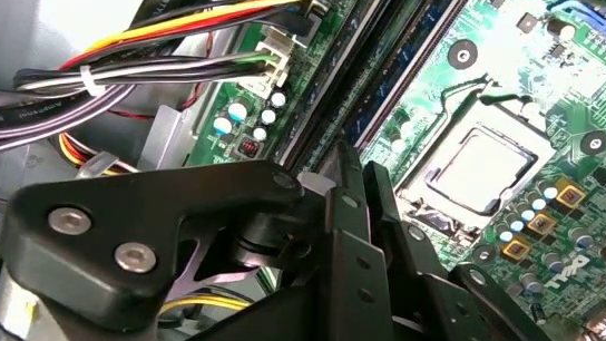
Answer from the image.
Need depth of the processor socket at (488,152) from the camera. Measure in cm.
19.6
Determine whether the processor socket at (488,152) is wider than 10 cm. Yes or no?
No.
